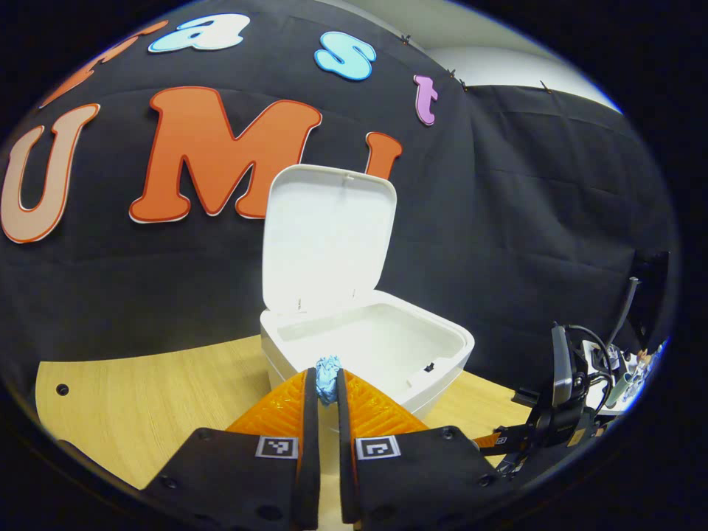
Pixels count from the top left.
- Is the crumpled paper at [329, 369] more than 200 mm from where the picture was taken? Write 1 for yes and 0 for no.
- 0
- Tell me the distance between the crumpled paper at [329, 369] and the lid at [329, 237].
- about 184 mm
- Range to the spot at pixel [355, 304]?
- about 334 mm
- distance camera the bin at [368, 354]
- about 369 mm
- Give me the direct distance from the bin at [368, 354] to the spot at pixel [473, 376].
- about 384 mm
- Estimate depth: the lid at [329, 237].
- about 280 mm
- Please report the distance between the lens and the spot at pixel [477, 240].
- about 766 mm
